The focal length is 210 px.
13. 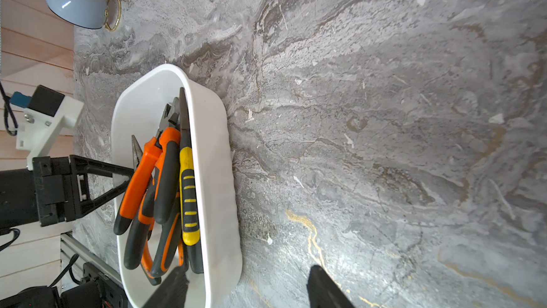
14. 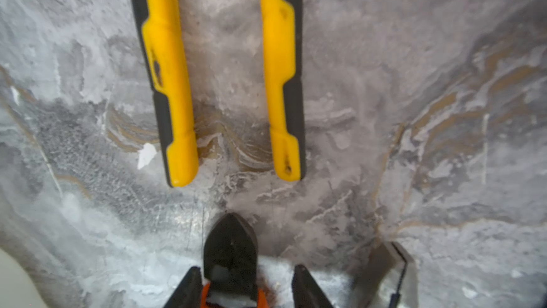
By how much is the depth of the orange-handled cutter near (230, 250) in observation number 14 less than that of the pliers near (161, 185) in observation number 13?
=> 4.3 inches
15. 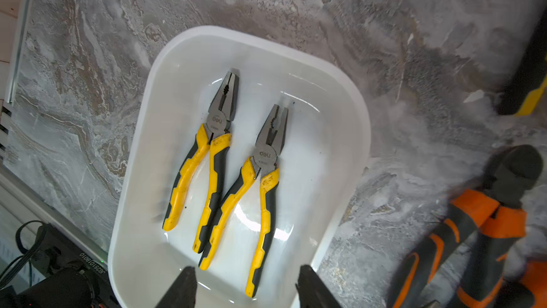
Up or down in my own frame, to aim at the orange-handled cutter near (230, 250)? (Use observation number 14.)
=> up
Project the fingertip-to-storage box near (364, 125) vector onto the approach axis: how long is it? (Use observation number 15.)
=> 2.3 inches
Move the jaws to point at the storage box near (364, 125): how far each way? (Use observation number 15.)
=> 2.7 inches right; 1.9 inches up
